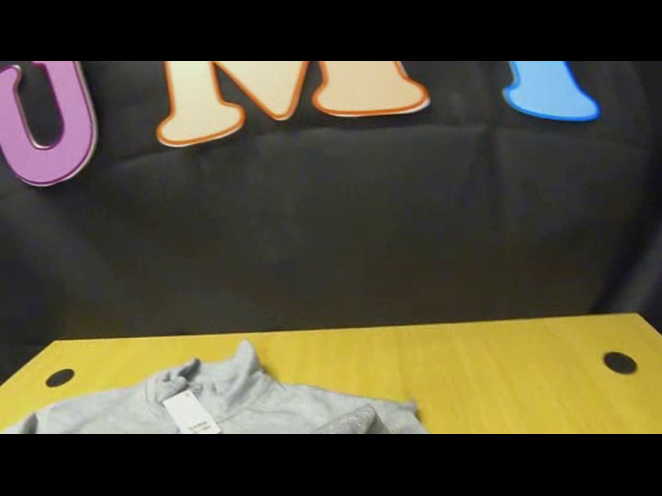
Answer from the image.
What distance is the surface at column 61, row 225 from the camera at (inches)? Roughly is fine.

From where the picture was taken, the surface at column 61, row 225 is about 21 inches away.

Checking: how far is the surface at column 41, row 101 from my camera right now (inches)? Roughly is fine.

The camera is separated from the surface at column 41, row 101 by 18 inches.

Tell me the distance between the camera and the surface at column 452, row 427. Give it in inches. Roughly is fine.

The image puts the surface at column 452, row 427 at a depth of 13 inches.

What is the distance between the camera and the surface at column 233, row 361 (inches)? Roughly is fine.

The estimated depth of the surface at column 233, row 361 from the camera is 18 inches.

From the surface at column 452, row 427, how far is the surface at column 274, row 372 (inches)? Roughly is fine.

The segment joining the surface at column 452, row 427 and the surface at column 274, row 372 has a length of 10 inches.

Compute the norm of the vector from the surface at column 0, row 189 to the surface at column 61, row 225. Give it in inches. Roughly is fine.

Measured point to point, the surface at column 0, row 189 and the surface at column 61, row 225 are 7 inches apart.

